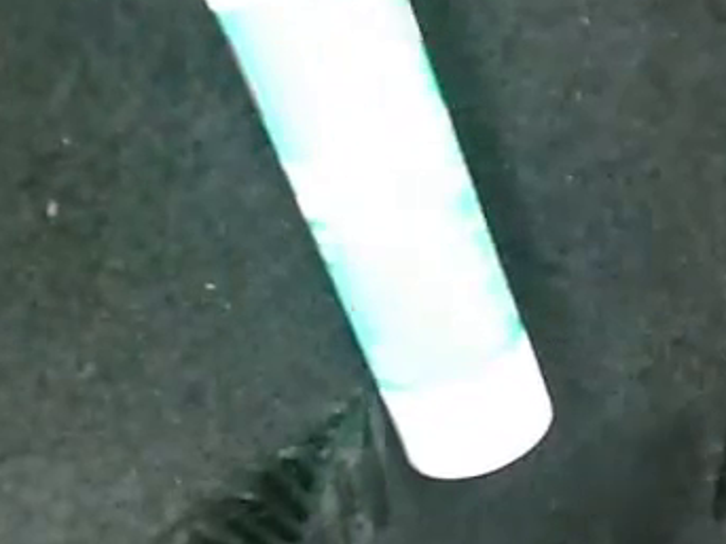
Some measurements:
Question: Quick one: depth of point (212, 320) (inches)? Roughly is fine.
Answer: 6

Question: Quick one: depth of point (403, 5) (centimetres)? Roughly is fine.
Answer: 12

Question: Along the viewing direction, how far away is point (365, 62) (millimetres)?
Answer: 117

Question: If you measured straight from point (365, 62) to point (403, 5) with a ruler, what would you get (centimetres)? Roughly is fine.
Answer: 1

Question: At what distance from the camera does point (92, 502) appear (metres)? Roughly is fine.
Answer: 0.15

